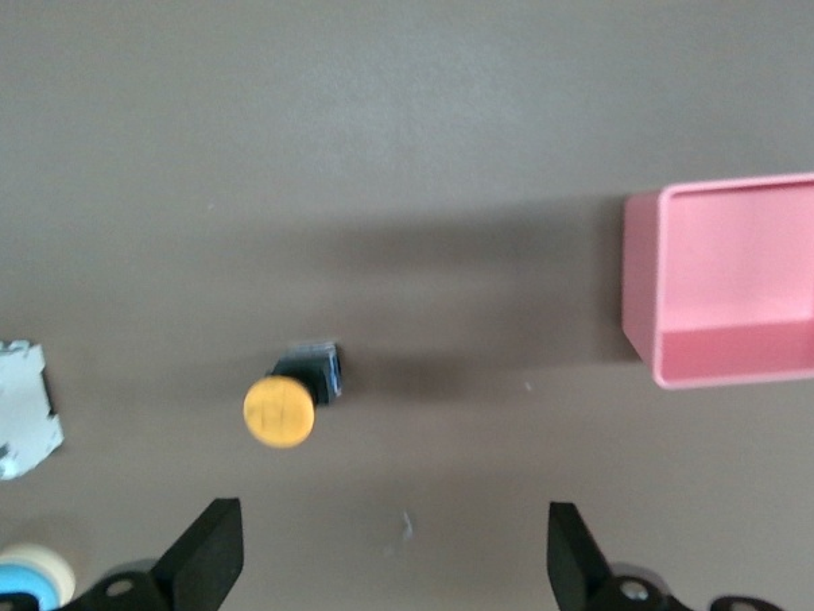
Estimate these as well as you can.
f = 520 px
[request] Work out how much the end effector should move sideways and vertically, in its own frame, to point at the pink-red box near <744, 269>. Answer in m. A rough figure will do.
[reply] 0.22 right, 0.08 up
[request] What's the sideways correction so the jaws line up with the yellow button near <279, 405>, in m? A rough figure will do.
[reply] 0.07 left
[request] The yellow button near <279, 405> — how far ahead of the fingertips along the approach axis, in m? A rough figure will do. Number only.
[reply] 0.12
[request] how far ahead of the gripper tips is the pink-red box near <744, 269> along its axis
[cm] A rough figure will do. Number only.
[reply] 18
